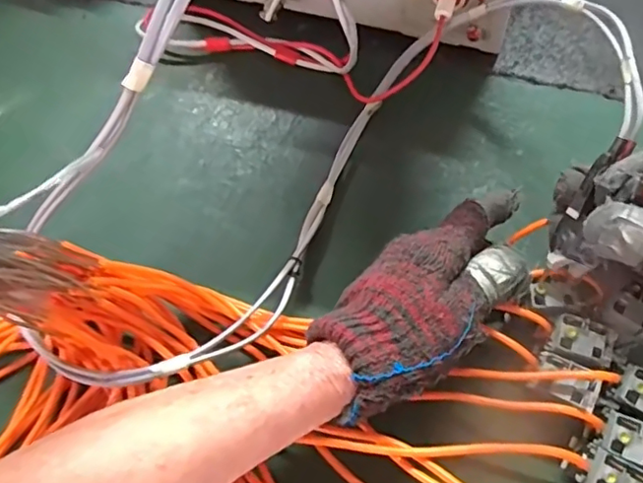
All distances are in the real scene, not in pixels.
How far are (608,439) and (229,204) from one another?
0.307 meters

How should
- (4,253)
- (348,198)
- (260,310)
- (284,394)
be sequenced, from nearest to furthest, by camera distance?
1. (4,253)
2. (284,394)
3. (260,310)
4. (348,198)

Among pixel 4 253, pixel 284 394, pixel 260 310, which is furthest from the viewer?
pixel 260 310

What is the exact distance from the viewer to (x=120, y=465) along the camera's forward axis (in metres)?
0.271

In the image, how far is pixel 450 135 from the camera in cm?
45.1

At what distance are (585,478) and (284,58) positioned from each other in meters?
0.389

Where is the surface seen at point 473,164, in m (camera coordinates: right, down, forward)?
(0.122, -0.062, 0.435)

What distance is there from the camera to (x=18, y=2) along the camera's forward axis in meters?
0.555

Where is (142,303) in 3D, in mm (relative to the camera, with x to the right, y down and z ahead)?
(-104, 35, 356)

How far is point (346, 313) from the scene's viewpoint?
13.10 inches

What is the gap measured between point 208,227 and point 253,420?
184mm

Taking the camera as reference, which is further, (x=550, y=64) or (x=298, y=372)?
(x=550, y=64)

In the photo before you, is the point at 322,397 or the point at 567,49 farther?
the point at 567,49

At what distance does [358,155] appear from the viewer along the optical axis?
45.2 centimetres

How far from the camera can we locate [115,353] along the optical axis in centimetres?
35.8

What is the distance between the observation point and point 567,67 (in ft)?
1.495

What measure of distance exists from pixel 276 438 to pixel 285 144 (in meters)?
0.242

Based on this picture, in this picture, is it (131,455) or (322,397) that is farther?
(322,397)

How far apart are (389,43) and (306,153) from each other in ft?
0.414

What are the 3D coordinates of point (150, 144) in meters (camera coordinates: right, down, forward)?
(-0.139, -0.082, 0.488)

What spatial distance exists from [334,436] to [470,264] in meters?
0.127

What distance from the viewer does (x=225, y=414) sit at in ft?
0.962

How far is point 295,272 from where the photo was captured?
0.406m
